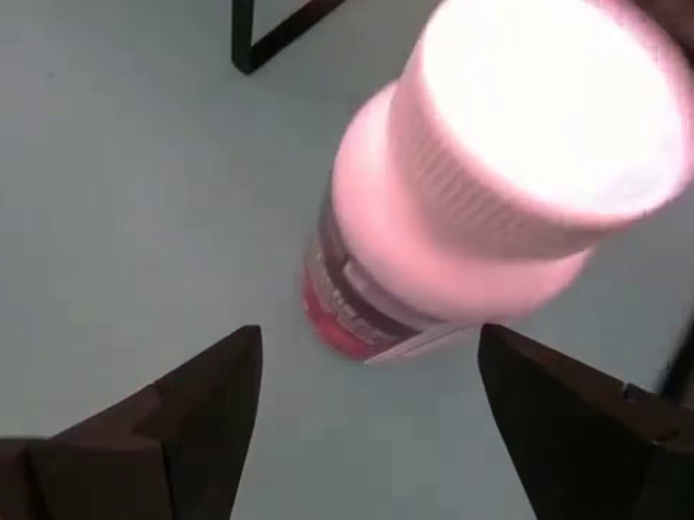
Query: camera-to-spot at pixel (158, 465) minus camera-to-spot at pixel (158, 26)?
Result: -17.0 cm
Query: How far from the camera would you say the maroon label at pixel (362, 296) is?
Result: 11.7 cm
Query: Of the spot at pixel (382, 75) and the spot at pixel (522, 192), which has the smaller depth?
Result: the spot at pixel (522, 192)
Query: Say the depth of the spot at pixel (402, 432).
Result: 18.5 cm
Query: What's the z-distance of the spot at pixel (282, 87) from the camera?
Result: 22.9 cm
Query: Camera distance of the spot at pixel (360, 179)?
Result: 10.2 cm
